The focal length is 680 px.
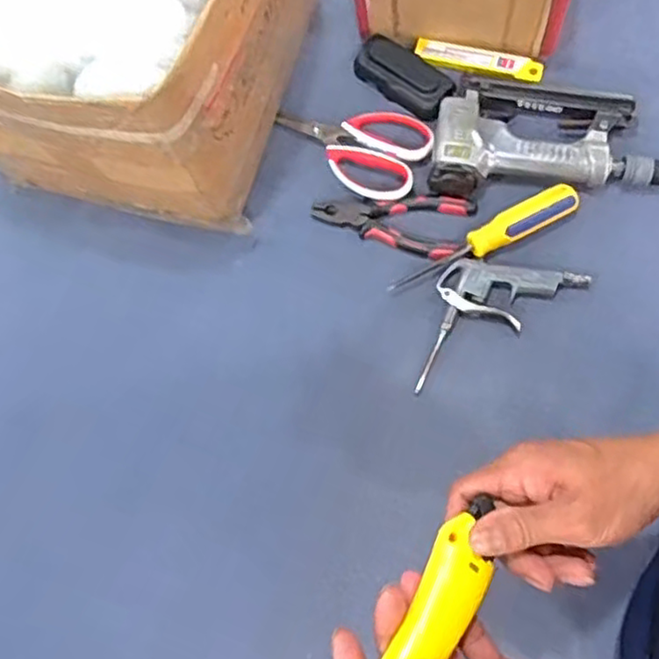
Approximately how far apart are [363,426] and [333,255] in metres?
0.17

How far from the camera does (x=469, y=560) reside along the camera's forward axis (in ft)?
1.22

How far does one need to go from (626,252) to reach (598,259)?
1.25 inches

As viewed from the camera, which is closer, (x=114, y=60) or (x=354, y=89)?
(x=114, y=60)

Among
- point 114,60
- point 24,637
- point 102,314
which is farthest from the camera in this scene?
point 102,314

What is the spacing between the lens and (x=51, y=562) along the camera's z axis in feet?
2.00

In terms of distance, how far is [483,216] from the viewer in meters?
0.66

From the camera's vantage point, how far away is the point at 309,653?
552 mm

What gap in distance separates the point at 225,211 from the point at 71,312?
17.3cm

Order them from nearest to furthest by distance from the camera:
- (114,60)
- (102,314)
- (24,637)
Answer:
(114,60) < (24,637) < (102,314)

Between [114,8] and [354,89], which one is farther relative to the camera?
[354,89]

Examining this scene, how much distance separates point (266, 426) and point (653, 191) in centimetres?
43.4

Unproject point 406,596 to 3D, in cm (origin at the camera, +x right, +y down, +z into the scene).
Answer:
(4.3, 14.5, 36.9)

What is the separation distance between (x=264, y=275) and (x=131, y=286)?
12.7 centimetres

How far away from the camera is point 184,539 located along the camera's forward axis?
1.994 ft

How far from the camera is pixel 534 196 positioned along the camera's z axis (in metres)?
0.64

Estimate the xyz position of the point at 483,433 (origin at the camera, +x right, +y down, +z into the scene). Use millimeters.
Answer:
(136, 91, 585)

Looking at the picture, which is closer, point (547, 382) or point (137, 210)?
point (547, 382)

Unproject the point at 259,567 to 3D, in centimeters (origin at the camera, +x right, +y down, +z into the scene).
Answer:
(-5.7, 20.1, 58.9)

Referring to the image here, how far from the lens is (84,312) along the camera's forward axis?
0.67 meters

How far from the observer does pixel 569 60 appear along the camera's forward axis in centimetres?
68.7

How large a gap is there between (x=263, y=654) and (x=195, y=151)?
16.00 inches

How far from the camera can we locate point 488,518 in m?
0.37
